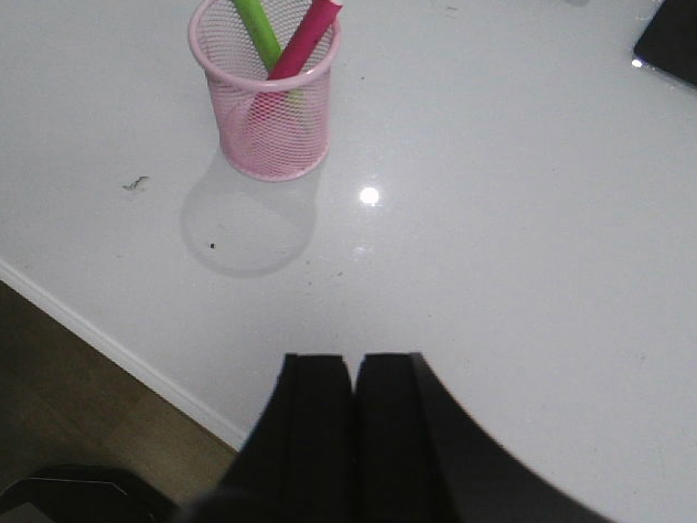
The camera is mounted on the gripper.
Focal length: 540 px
Query: how far away is the spot at pixel (x=109, y=34) from the camera in this shot
Give it in millimetres. Answer in a sentence.
Result: The spot at pixel (x=109, y=34) appears at a camera distance of 442 mm.
Query: Determine whether the spot at pixel (x=586, y=199) is positioned at a distance of less than 200 mm from the camera. Answer yes or no.
Result: no
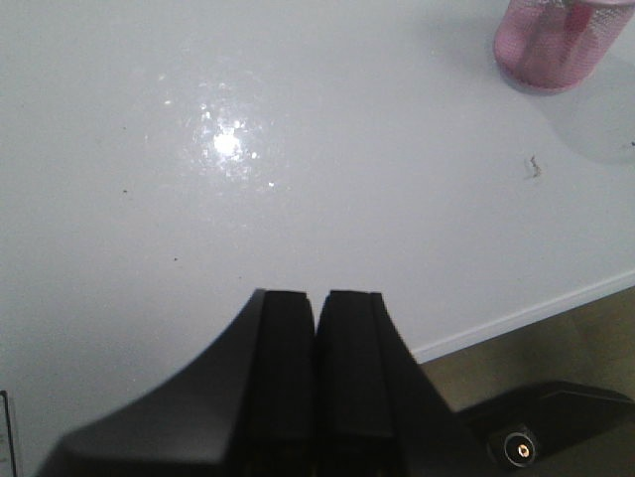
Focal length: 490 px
Query: how far away is the spot at pixel (x=122, y=349) from the camera in this shot
Give it in millimetres. Answer in a sentence.
Result: The spot at pixel (x=122, y=349) appears at a camera distance of 345 mm.
Query: Determine whether the spot at pixel (x=280, y=213) is positioned at a distance of less than 870 mm from the camera. Answer yes or no.
Result: yes
